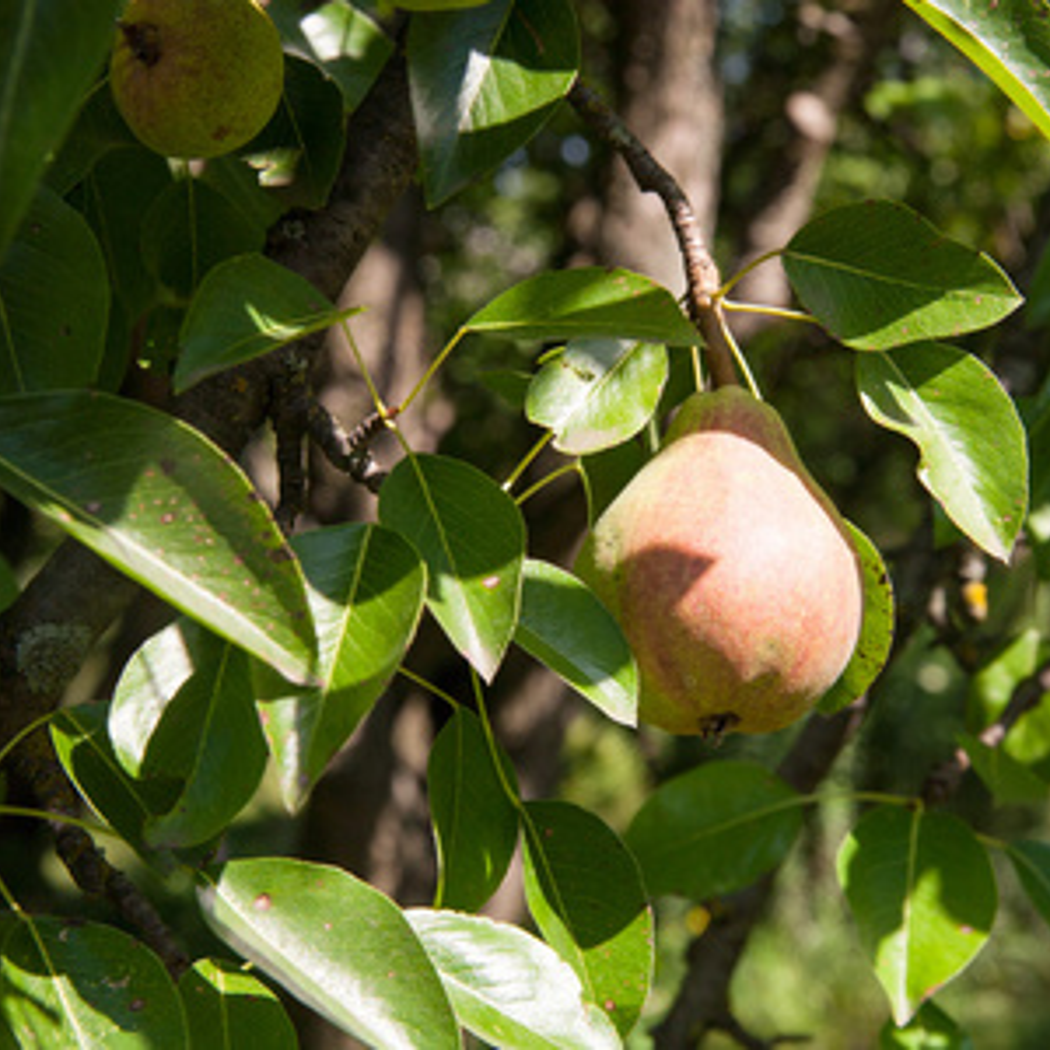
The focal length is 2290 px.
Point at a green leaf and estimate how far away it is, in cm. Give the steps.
Position in the image: (348, 645)
Edges: (288, 806), (383, 530)
Size in pixels = √((383 - 288)² + (806 - 530)²) = 292 px
True size ≈ 6.4 cm
Depth = focal length · true size / size in pixels = 2290 · 6.4 / 292 = 50.2 cm
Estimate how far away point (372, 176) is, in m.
0.636
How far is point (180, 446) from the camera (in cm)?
49.2
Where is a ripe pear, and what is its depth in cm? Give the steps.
Position in the image: (726, 572)
Edges: (708, 393), (747, 729)
Size in pixels = √((747 - 708)² + (729 - 393)²) = 338 px
True size ≈ 8.4 cm
Depth = focal length · true size / size in pixels = 2290 · 8.4 / 338 = 56.9 cm
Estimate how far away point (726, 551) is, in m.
0.566
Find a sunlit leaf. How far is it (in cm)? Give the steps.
Position in the image: (894, 278)
Edges: (785, 253), (1016, 306)
Size in pixels = √((1016 - 785)² + (306 - 253)²) = 237 px
True size ≈ 6.0 cm
Depth = focal length · true size / size in pixels = 2290 · 6.0 / 237 = 58.0 cm
